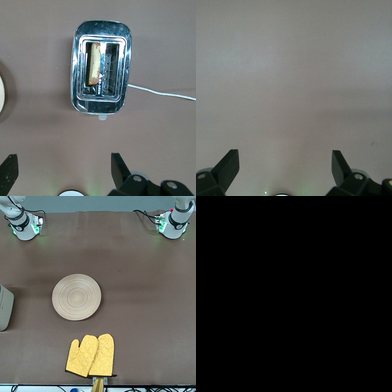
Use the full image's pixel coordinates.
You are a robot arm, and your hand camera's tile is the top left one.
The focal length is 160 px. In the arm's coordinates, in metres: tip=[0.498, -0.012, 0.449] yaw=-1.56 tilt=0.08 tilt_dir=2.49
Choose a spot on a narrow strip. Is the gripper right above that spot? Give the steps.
Narrow strip: at (94, 63)
Where the gripper would land: (74, 102)
Error right in the picture ≈ 0.049 m
Error up in the picture ≈ 0.103 m
Picture right, in the arm's axes = (cos(yaw), sin(yaw)) = (cos(-1.56), sin(-1.56)) = (0.011, -1.000)
Picture up, in the arm's axes = (-sin(yaw), cos(yaw)) = (1.000, 0.011)
Move = error right * picture right + error up * picture up = 0.049 * (0.011, -1.000) + 0.103 * (1.000, 0.011) = (0.104, -0.048) m
New position = tip + move = (0.498, -0.012) + (0.104, -0.048) = (0.602, -0.060) m
Length of the move = sqrt(0.104^2 + (-0.048)^2) = 0.115 m
Lined up (within 0.02 m)? 0.115 >= 0.02, so no
